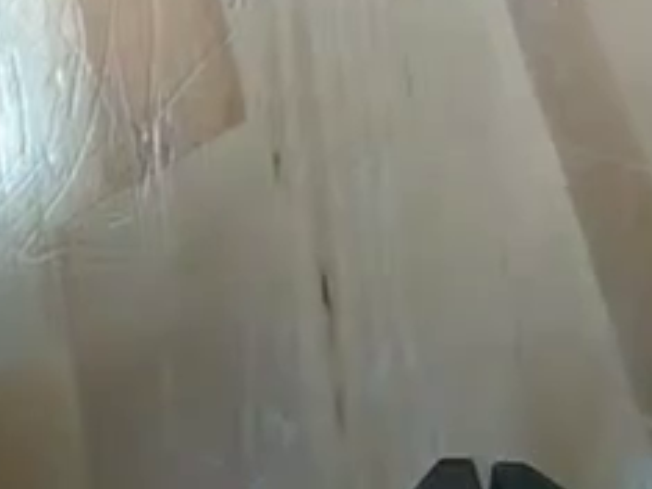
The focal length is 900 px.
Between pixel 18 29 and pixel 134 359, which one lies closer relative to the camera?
pixel 134 359

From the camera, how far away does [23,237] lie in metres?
0.16

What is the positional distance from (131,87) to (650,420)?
10.2cm

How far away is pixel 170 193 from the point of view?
5.78 inches

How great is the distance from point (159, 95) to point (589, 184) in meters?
0.07

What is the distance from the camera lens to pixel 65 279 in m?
0.15

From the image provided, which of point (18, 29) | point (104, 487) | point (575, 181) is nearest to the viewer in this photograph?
point (575, 181)

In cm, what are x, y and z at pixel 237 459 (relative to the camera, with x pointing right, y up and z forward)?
(-1.3, -3.1, 12.7)

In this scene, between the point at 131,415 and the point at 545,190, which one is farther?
the point at 131,415

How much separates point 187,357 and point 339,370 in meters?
0.03

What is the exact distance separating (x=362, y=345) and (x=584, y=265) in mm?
32

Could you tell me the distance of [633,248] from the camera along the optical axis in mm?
106

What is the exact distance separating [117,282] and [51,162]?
0.094 feet

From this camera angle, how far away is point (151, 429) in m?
0.14

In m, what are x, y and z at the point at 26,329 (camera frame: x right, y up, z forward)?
(-0.050, -0.015, 0.155)

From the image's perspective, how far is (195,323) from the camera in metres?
0.14

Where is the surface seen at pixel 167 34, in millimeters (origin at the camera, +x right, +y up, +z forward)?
(-26, 34, 156)

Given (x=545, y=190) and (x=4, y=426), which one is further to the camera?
(x=4, y=426)

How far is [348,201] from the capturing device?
5.09 inches

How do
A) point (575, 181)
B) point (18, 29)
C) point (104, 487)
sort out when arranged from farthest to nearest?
point (18, 29) > point (104, 487) > point (575, 181)

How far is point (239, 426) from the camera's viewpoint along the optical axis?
0.422ft

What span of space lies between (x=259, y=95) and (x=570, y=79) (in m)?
0.05

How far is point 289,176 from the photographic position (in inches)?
5.34
